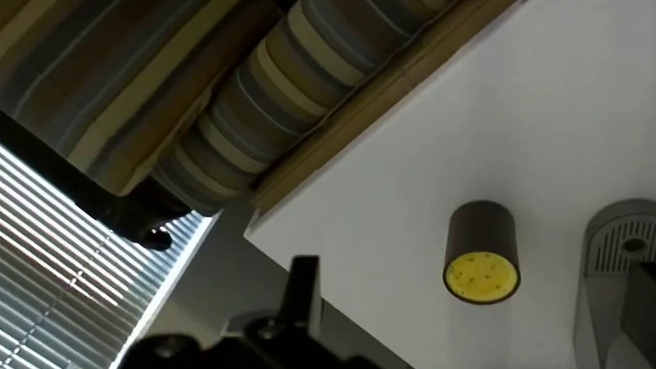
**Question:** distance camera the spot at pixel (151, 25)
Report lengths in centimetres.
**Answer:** 73.4

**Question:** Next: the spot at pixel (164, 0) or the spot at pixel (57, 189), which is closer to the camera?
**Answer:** spot at pixel (164, 0)

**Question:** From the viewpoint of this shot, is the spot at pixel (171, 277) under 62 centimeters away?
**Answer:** no

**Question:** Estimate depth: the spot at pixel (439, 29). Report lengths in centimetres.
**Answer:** 65.9

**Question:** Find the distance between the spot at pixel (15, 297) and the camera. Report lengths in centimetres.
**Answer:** 105.9

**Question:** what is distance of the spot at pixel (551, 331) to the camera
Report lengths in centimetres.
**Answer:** 81.6

